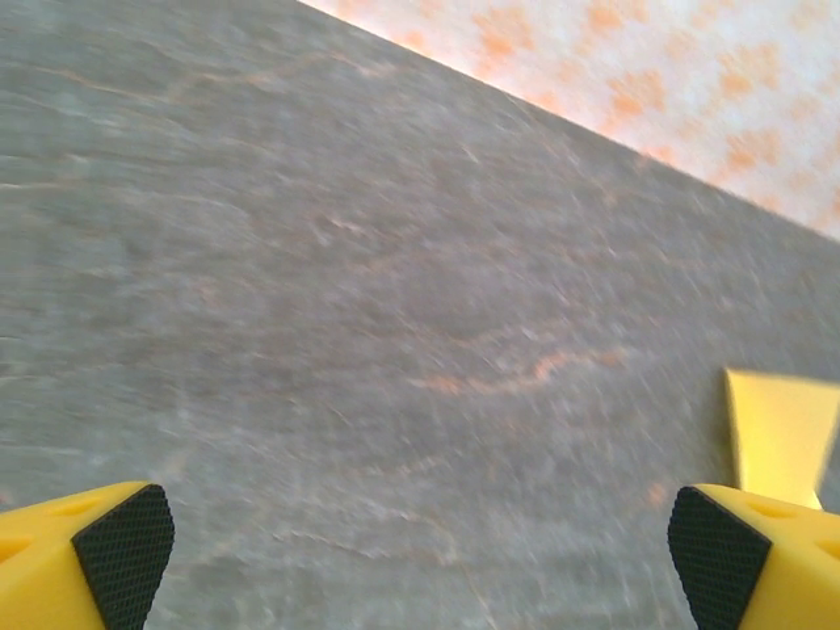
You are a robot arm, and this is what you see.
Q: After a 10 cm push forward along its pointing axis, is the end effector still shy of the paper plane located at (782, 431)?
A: Yes.
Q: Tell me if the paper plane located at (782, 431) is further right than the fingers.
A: Yes.
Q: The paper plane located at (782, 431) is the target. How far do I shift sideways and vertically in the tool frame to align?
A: Right by 27.1 cm, down by 17.1 cm.
